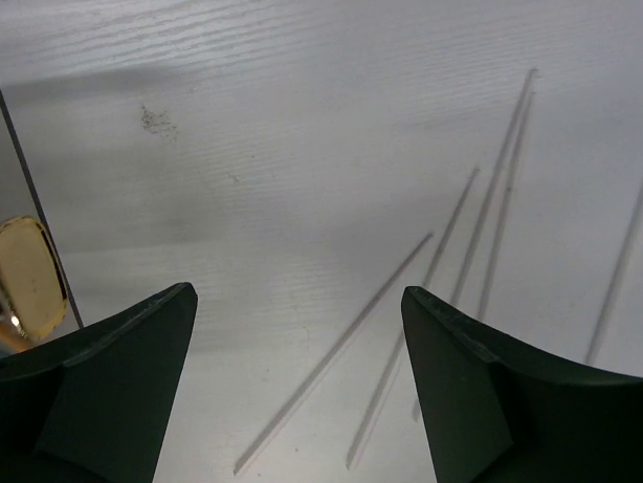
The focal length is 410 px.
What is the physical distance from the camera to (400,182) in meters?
0.229

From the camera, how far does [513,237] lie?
0.240 metres

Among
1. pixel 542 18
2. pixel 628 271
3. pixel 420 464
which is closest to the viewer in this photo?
pixel 542 18

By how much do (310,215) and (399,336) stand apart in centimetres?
10.0

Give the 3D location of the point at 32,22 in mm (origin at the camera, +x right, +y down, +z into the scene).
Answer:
(-144, -110, 201)

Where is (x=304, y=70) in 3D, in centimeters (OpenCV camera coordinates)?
(-0.9, -8.7, 20.9)

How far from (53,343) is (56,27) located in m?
0.189

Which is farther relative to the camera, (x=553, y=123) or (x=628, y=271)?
(x=628, y=271)

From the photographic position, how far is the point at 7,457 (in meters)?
0.061

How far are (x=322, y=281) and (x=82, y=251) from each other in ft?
0.486

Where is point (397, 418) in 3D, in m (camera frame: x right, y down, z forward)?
(0.054, 0.127, 0.291)

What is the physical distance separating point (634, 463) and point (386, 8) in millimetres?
205

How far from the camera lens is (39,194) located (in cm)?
23.3

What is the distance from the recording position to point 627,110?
215mm

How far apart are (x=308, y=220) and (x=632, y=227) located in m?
0.187

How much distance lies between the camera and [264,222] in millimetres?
238

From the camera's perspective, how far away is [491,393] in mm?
77

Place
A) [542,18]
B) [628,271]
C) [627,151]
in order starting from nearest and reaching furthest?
[542,18]
[627,151]
[628,271]

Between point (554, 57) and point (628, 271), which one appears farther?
point (628, 271)

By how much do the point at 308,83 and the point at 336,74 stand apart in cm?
1.5

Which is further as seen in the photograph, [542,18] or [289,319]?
[289,319]

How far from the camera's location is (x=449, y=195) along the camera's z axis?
0.760 feet

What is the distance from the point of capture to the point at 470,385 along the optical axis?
3.42 inches
